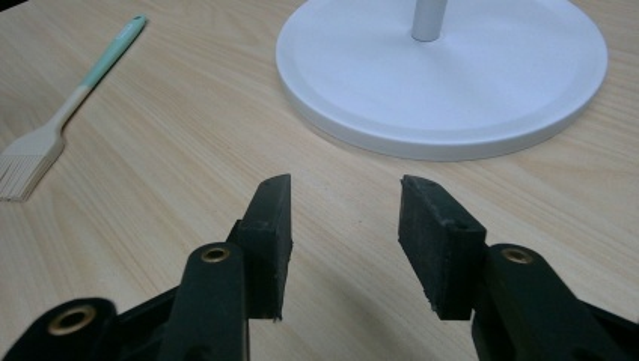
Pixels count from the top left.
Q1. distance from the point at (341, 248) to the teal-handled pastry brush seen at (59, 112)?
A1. 218 millimeters

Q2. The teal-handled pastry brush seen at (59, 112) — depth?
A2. 224 millimeters

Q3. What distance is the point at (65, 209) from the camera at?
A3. 179 millimeters

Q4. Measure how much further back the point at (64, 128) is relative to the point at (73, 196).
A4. 37 millimeters

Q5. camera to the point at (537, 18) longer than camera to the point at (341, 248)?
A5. yes

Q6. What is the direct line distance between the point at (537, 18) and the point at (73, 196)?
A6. 316 millimeters

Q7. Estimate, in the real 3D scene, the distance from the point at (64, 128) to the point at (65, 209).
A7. 75 millimeters

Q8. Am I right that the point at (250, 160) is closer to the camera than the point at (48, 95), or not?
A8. yes

